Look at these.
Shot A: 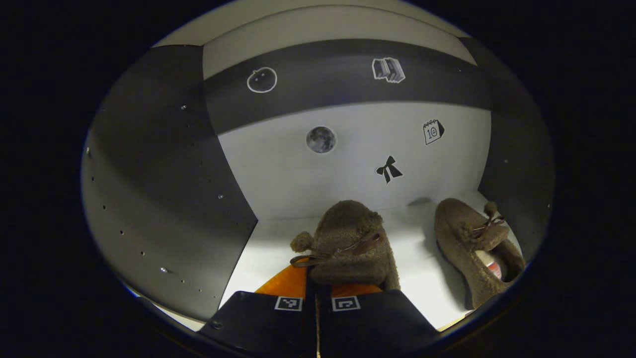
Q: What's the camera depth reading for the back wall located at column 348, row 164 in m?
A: Roughly 0.221 m.
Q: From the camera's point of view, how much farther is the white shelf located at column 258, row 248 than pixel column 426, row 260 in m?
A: Roughly 0.083 m.
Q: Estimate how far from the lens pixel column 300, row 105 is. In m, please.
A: Roughly 0.178 m.
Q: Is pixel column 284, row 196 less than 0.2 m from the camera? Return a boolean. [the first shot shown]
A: False
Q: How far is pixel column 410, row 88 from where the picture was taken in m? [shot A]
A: Roughly 0.149 m.
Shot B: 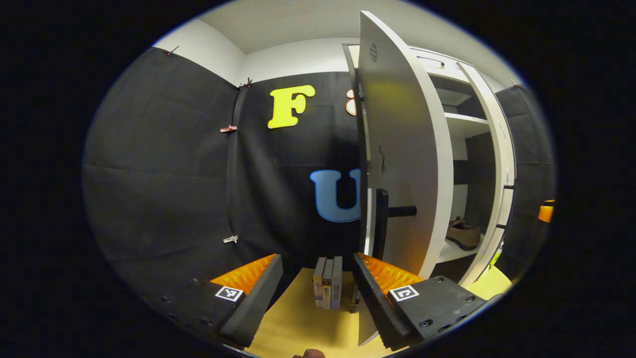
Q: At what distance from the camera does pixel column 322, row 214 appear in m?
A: Roughly 0.875 m.
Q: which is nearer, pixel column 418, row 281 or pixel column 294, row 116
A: Pixel column 418, row 281.
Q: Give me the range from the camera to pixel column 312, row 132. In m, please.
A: Roughly 0.861 m.
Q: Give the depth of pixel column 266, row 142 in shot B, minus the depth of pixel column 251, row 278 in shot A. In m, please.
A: 0.691 m.
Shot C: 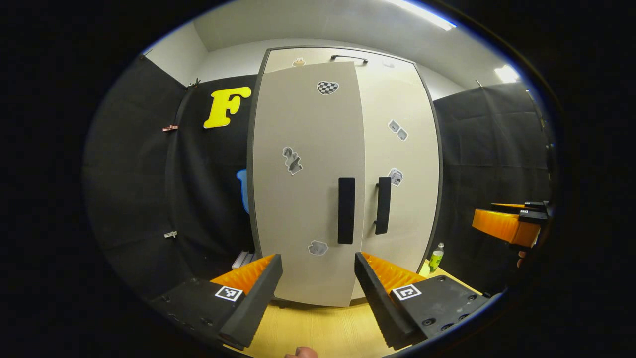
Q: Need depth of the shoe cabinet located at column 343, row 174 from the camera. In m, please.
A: Roughly 0.319 m.
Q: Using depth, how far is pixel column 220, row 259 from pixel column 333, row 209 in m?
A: Roughly 0.960 m.
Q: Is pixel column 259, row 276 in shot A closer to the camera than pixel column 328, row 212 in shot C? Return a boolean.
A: True
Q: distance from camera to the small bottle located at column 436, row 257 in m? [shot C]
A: Roughly 0.495 m.
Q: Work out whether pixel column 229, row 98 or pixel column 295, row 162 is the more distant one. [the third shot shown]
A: Pixel column 229, row 98.
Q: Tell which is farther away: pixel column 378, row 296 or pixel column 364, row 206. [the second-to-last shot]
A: Pixel column 364, row 206.
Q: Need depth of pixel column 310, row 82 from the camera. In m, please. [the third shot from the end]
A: Roughly 0.160 m.
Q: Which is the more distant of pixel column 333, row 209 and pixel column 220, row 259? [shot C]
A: Pixel column 220, row 259.
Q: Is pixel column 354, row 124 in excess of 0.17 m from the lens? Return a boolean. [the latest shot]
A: True
